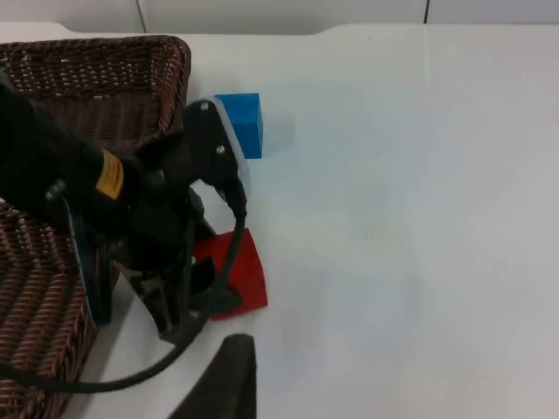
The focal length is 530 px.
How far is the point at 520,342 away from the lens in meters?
0.416

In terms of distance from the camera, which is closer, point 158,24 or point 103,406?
point 103,406

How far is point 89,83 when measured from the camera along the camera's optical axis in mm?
629

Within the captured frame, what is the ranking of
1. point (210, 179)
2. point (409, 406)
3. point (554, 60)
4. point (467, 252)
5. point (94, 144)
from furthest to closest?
1. point (554, 60)
2. point (467, 252)
3. point (409, 406)
4. point (210, 179)
5. point (94, 144)

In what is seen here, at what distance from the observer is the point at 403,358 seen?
0.413 metres

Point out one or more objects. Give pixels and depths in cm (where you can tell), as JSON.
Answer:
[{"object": "blue cube", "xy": [240, 122], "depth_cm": 53.4}, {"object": "red cube", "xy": [234, 273]}]

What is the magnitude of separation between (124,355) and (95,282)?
5.48 inches

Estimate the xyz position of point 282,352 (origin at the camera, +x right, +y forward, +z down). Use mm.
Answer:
(3, 422, 101)

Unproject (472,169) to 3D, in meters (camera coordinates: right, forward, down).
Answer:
(0.196, 0.541, -0.055)

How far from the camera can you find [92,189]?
29.1 centimetres

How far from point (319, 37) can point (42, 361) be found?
525mm

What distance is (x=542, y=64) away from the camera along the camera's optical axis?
2.131 feet

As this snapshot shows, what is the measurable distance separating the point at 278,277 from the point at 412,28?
0.437 m

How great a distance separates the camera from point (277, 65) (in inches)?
26.88

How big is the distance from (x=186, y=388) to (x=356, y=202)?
23.7cm

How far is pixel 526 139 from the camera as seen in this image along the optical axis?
0.565 meters

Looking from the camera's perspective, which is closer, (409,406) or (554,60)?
(409,406)

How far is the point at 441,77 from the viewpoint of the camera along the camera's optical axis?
644 mm
